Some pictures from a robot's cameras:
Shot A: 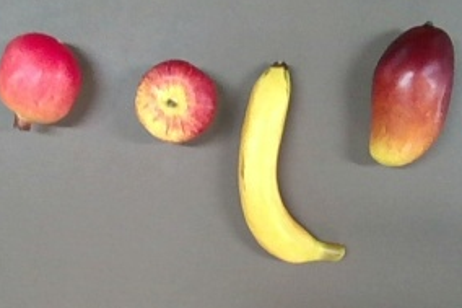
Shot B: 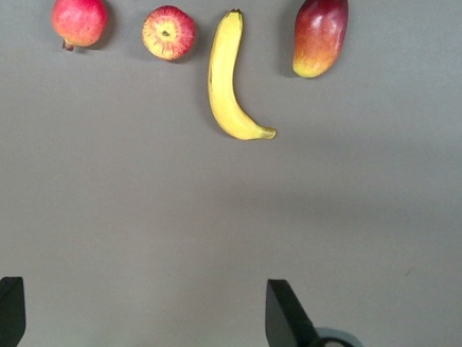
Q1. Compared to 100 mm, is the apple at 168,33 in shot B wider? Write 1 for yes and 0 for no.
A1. 0

